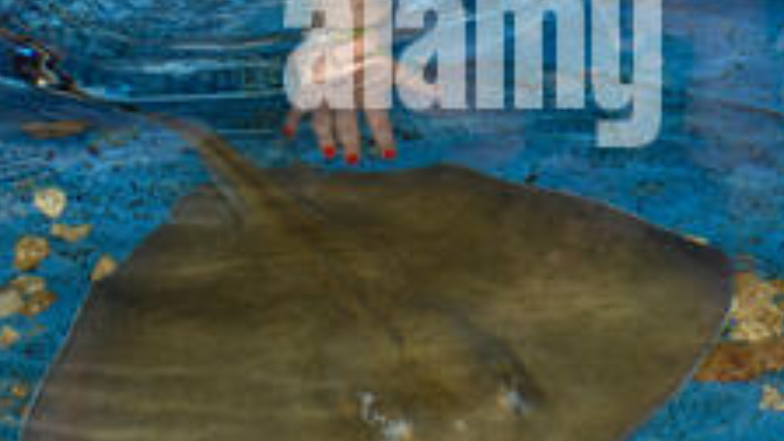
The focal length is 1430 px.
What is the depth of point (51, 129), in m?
2.762
